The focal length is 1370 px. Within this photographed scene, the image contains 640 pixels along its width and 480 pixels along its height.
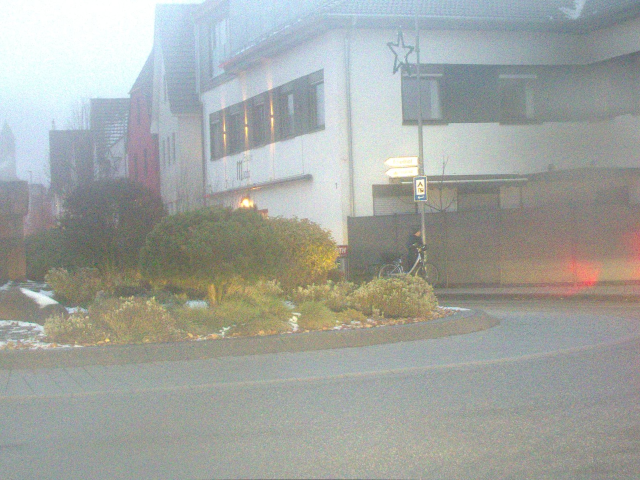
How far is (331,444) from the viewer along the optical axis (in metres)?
8.90

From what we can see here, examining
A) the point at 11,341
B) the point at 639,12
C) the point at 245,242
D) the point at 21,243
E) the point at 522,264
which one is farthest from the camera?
the point at 639,12

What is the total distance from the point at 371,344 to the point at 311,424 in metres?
4.99

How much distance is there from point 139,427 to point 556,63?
3239 centimetres

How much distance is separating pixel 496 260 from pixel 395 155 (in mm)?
3981

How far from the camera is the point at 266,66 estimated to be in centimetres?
4538

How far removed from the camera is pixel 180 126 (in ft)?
199

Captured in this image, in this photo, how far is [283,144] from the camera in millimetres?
44116

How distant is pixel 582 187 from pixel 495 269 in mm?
7334

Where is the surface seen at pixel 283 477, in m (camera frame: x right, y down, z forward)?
(-0.21, 1.35, 7.86)

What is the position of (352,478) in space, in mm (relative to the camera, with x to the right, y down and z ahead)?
(184, 1361, 7894)

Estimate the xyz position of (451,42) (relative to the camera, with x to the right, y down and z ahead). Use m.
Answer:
(3.76, -5.61, 39.24)

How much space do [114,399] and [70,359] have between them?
2.15m

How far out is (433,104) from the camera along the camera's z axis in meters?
39.2

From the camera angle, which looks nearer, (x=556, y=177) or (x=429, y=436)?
(x=429, y=436)

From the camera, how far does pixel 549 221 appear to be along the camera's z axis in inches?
1334

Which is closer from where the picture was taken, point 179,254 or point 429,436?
point 429,436

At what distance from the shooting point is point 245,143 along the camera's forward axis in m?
48.8

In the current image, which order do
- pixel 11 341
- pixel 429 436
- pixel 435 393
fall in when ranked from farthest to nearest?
1. pixel 11 341
2. pixel 435 393
3. pixel 429 436

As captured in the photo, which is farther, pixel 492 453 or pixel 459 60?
pixel 459 60

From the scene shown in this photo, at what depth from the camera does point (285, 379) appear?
12.0m

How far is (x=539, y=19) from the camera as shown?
39.6 meters

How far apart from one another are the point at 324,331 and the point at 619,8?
25.8m
